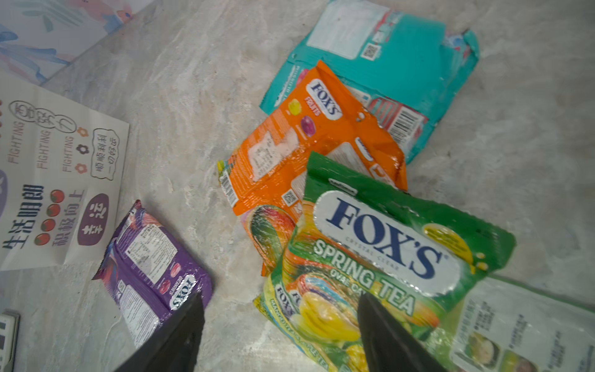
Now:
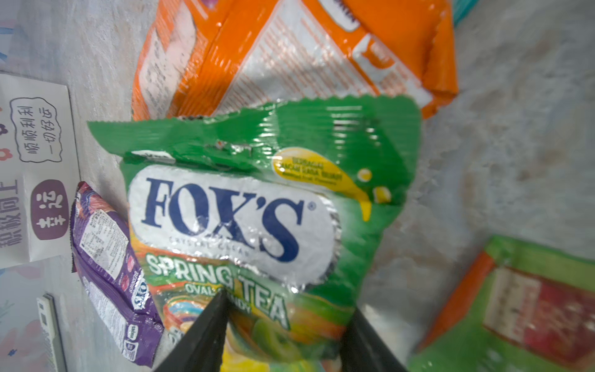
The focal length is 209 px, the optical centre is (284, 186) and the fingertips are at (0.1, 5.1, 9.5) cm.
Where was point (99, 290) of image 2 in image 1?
[136, 293]
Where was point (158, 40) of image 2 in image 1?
[271, 138]
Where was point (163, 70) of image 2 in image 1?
[271, 153]
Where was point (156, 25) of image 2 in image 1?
[268, 130]
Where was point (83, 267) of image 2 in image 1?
[123, 271]
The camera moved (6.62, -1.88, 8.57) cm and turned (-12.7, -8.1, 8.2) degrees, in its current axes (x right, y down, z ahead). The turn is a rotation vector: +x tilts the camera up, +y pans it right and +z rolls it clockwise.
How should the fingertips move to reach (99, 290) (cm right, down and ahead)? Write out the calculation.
Match in image 1: (136, 293)
Lens distortion: small
Corrected for the turn = (136, 293) rotated by (12.7, 8.1, -8.2) degrees = (197, 249)
Disparity in x = 197 - 99 = 98 px
Pixels from centre = 197 - 284 = -87 px
Depth = (focal length · move right - pixels from centre · move ahead) / disparity = (209 · 6.62 - (-87) · 8.57) / 98 = (1383.58 - (-745.59)) / 98 = 2129.17 / 98 = 21.7 cm
Right of the camera ≈ -19.2 cm
Down from the camera ≈ 10.2 cm
Offset = (right, down, depth) - fingertips = (-19.2, 10.2, 21.7) - (0.1, 5.1, 9.5) = (-19.3, 5.1, 12.2) cm
Is that point where the fingertips would close? no
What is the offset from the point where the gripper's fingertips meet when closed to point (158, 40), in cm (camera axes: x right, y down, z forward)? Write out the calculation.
Match in image 1: (271, 138)
Lens distortion: small
Corrected for the turn = (271, 138) rotated by (12.7, 8.1, -8.2) degrees = (290, 86)
Disparity in x = 290 - 158 = 132 px
Pixels from centre = 290 - 284 = 6 px
Depth = (focal length · move right - pixels from centre · move ahead) / disparity = (209 · 6.62 - 6 · 8.57) / 132 = (1383.58 - 51.42) / 132 = 1332.16 / 132 = 10.1 cm
Right of the camera ≈ -6.1 cm
Down from the camera ≈ -6.6 cm
Offset = (right, down, depth) - fingertips = (-6.1, -6.6, 10.1) - (0.1, 5.1, 9.5) = (-6.2, -11.7, 0.6) cm
Is that point where the fingertips would close? no
